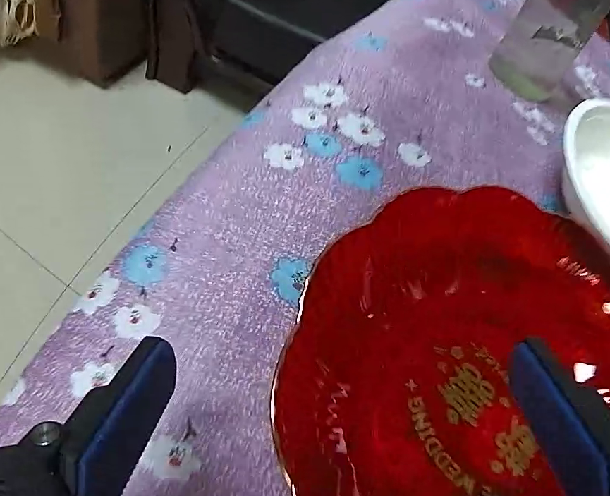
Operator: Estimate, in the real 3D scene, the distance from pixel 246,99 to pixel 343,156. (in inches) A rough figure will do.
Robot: 48 inches.
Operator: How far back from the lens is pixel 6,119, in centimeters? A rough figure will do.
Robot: 112 centimeters.
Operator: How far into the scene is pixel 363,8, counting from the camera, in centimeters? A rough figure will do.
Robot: 105 centimeters.
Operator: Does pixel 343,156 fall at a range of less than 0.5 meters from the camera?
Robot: Yes.
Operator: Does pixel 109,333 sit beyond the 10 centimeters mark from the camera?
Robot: Yes.
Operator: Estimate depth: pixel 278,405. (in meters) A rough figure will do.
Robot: 0.12 meters.
